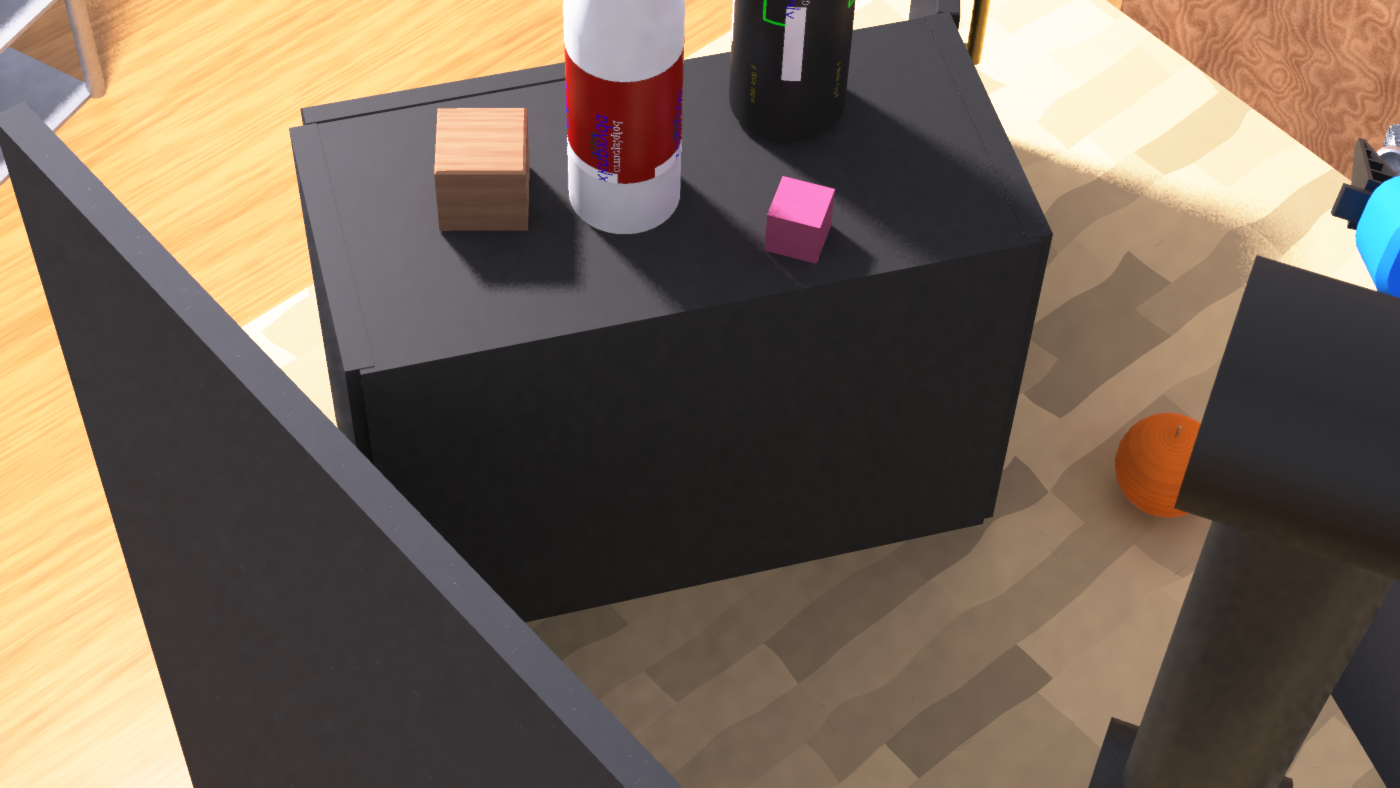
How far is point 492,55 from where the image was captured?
8.681 feet

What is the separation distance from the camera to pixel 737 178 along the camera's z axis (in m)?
1.322

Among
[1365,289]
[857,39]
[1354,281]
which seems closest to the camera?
[1365,289]

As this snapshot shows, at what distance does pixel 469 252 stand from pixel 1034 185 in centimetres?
53.7

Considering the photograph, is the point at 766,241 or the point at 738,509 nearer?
the point at 766,241

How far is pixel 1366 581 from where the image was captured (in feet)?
2.670

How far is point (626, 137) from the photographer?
1.236 m

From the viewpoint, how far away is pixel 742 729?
1423 mm

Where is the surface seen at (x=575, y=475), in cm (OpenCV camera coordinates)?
(-6.9, 4.5, 135.6)

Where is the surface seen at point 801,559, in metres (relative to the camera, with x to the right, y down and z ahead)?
(0.062, 0.101, 1.490)

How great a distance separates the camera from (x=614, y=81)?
120.4 cm

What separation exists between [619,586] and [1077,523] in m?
0.290

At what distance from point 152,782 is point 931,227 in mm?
1089

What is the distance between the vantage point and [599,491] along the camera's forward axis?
4.510 ft

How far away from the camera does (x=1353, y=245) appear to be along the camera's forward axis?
1659 millimetres

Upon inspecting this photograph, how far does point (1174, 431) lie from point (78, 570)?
3.771 feet

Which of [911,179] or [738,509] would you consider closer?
[911,179]
